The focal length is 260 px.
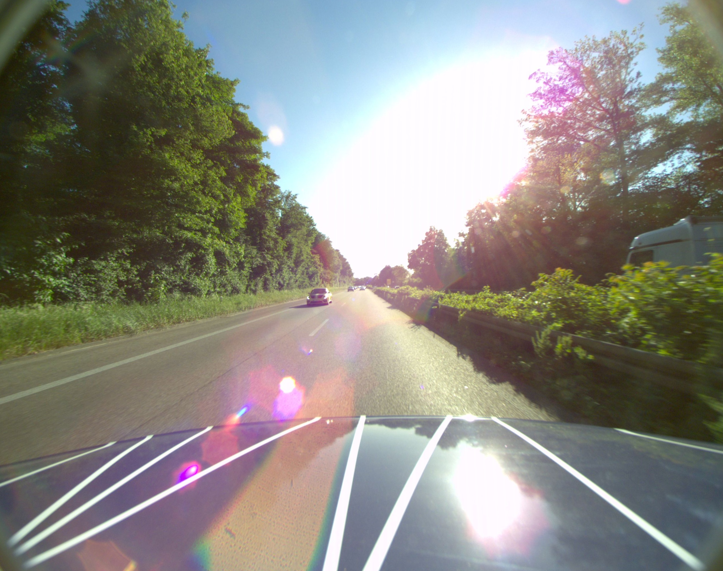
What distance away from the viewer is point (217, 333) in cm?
978

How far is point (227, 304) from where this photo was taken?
670 inches

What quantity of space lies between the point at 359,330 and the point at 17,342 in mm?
9117

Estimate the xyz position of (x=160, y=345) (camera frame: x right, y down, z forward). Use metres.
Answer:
(-6.26, 1.88, 8.02)

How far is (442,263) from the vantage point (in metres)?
61.3

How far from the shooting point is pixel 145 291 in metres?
14.7

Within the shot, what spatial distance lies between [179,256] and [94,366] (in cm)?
1532

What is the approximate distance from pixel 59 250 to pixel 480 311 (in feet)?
49.8

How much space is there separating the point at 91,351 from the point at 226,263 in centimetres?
1491

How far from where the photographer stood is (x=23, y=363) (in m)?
6.27

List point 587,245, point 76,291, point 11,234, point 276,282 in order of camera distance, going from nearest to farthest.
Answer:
1. point 11,234
2. point 76,291
3. point 587,245
4. point 276,282

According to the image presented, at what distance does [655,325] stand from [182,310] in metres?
15.5

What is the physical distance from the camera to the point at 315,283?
64.8 m

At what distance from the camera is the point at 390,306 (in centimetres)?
1946

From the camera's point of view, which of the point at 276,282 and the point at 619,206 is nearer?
the point at 619,206

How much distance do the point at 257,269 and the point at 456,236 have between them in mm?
38680

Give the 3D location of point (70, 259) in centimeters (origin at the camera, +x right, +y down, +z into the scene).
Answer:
(-1332, -118, 1184)

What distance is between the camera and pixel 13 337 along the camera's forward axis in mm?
6576

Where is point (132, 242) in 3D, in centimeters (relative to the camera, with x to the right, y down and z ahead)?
(-1328, -249, 1497)

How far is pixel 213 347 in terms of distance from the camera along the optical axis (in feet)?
24.5

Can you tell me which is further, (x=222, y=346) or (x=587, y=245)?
(x=587, y=245)

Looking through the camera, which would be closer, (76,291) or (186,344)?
(186,344)

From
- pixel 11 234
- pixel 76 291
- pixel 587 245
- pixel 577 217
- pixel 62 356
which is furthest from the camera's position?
pixel 577 217
